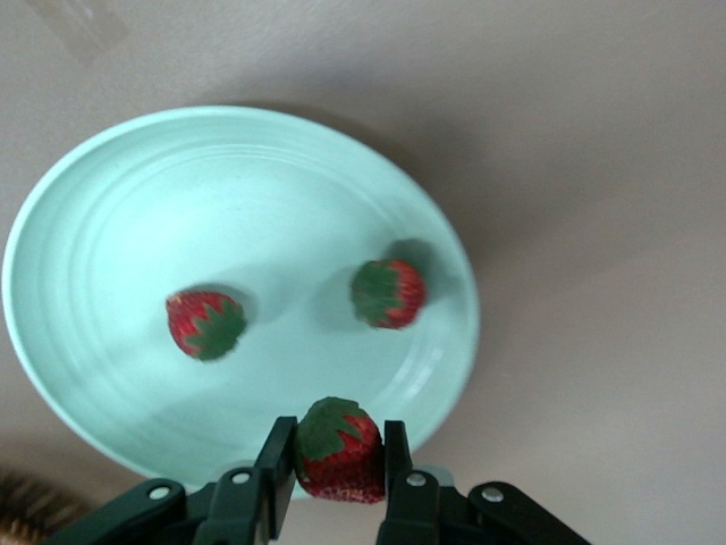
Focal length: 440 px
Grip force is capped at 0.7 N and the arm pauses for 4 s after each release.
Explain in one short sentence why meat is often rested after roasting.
Resting helps the meat hold on to its juices when it is cut.
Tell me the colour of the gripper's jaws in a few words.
They are black.
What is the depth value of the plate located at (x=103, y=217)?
18.4 cm
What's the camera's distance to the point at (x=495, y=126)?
18.3 cm
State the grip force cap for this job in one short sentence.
The grip force is capped at 0.7 N.
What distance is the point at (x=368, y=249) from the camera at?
20.0 cm
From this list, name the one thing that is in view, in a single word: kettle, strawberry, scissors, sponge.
Strawberry
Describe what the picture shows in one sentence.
A black gripper holds a strawberry at the edge of a pale blue-green plate that has two more strawberries on it.
